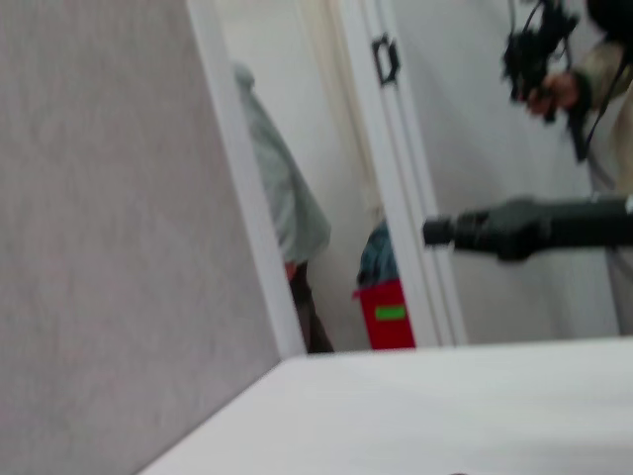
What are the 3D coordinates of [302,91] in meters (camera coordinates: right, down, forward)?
(-0.035, -0.662, 2.684)

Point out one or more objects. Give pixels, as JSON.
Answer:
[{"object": "red bin", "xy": [388, 315]}]

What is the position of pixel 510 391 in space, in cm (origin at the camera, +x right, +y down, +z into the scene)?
(25.3, 19.1, 76.5)

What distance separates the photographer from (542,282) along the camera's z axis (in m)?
2.00

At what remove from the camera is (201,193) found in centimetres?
104.4

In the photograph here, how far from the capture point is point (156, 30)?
101.5 centimetres

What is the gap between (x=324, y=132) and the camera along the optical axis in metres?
2.71

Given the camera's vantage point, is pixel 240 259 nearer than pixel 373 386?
No

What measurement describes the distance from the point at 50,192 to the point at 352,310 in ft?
7.08

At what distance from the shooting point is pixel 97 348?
78.7cm

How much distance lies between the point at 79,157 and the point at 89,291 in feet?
0.59

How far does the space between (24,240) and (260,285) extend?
504 millimetres

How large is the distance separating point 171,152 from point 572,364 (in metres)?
0.68

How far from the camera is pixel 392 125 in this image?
5.059 ft

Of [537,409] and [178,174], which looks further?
[178,174]

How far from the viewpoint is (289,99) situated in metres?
2.70

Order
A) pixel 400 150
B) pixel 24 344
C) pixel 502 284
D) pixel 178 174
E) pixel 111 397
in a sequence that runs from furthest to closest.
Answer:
pixel 502 284
pixel 400 150
pixel 178 174
pixel 111 397
pixel 24 344

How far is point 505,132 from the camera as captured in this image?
6.344 ft
